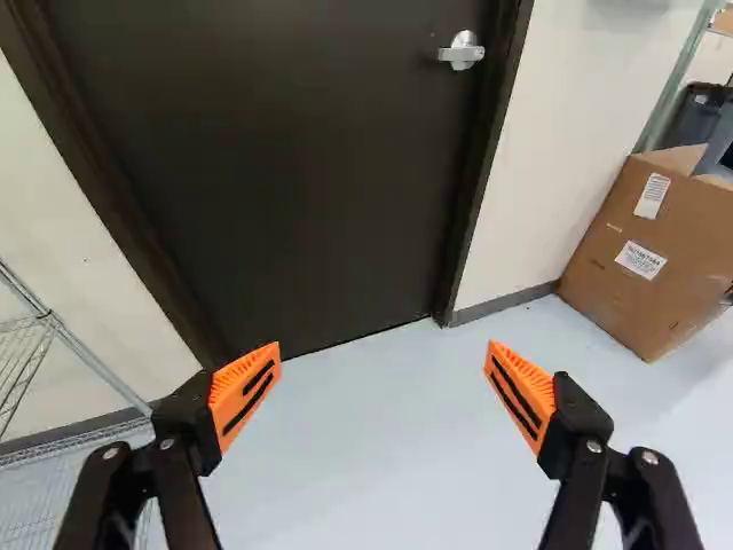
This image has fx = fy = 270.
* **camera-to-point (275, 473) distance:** 32 inches
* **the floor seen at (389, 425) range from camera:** 36 inches
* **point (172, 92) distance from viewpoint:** 21 inches
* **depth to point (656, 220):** 39 inches
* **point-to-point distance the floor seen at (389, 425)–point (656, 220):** 48 inches
